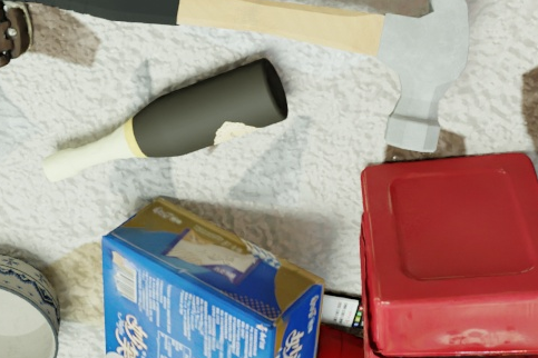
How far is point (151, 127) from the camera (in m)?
0.704
